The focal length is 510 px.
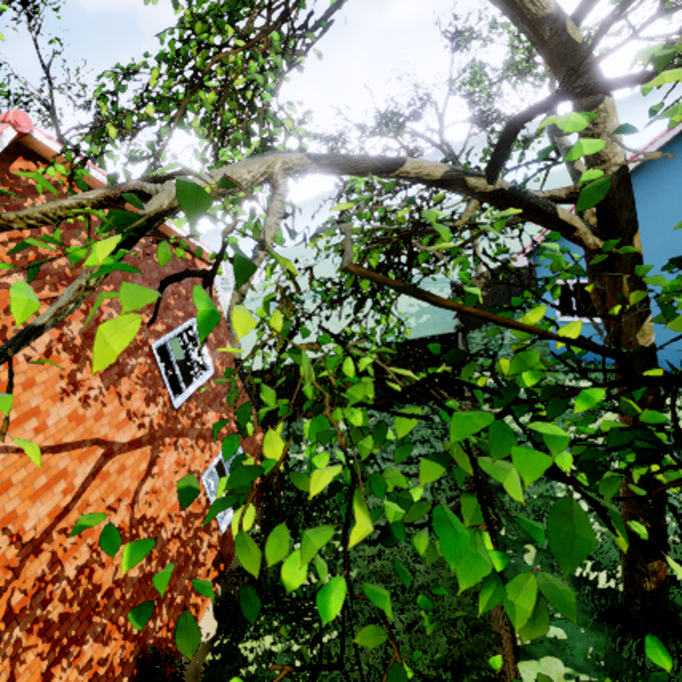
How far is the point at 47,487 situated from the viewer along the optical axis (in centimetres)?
658

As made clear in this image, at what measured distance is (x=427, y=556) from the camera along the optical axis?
2.39 metres

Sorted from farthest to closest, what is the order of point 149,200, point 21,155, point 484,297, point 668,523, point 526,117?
point 484,297
point 668,523
point 21,155
point 526,117
point 149,200

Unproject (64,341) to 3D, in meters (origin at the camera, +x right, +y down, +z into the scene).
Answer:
(-4.28, 0.01, 7.41)

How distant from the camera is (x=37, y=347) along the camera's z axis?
6879 mm

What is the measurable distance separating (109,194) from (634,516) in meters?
7.77

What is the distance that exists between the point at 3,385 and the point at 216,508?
6.22m

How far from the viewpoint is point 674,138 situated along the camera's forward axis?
13.6 meters

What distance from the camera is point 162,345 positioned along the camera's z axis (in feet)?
33.5

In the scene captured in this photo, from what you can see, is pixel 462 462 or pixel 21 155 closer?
pixel 462 462

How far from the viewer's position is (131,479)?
828cm

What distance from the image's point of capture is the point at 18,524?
604 centimetres

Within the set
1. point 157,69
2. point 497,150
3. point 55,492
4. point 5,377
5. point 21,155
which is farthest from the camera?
point 21,155

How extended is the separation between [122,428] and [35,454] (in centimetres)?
720

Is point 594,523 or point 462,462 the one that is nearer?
point 462,462

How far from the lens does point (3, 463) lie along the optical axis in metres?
6.00

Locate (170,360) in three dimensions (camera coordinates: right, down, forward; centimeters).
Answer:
(-363, 41, 1037)

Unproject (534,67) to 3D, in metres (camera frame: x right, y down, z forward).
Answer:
(3.91, -5.65, 11.26)

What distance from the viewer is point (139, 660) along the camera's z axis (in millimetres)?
7649

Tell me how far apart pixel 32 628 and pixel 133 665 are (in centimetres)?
218

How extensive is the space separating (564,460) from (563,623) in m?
8.31

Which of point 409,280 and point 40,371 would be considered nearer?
point 40,371

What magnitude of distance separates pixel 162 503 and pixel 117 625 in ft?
6.88
